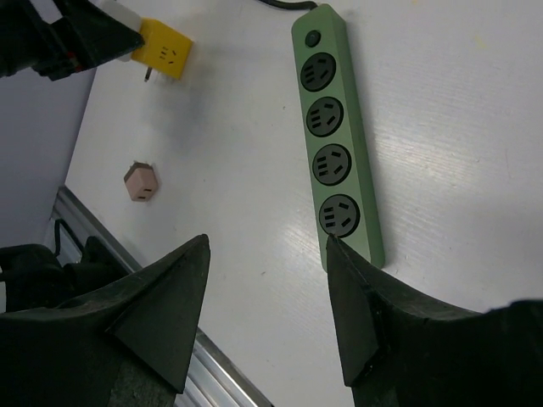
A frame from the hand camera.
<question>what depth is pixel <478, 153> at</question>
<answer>About 246 millimetres from the camera.</answer>
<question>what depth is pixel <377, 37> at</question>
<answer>About 304 millimetres from the camera.</answer>
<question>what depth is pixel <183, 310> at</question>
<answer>About 110 millimetres from the camera.</answer>
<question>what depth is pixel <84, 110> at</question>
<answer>About 680 millimetres from the camera.</answer>
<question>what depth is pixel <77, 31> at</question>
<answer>About 334 millimetres from the camera.</answer>
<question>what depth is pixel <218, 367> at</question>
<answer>About 381 millimetres from the camera.</answer>
